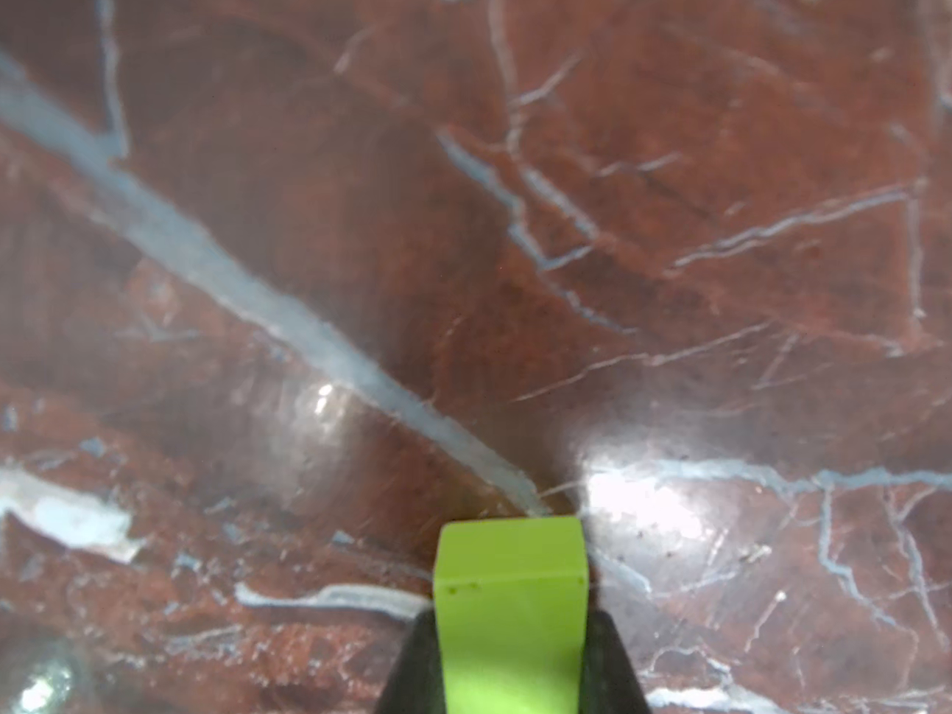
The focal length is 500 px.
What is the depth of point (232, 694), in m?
0.101
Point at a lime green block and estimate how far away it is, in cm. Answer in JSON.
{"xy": [511, 567], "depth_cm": 7.9}
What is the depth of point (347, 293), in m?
0.072
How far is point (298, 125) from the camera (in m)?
0.064
